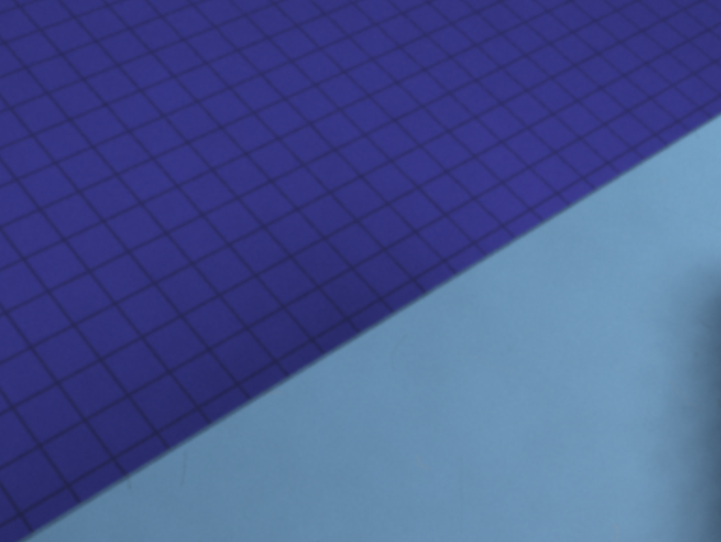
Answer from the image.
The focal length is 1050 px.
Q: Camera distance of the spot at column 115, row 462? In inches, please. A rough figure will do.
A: 38 inches
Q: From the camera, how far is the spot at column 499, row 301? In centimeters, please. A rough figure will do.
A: 37 centimeters
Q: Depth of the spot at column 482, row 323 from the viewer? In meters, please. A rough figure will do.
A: 0.36 meters
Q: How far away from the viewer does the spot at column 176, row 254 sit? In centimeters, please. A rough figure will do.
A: 113 centimeters
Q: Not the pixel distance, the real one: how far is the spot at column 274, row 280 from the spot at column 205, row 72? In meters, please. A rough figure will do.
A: 0.32 meters
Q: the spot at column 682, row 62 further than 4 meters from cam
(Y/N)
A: N
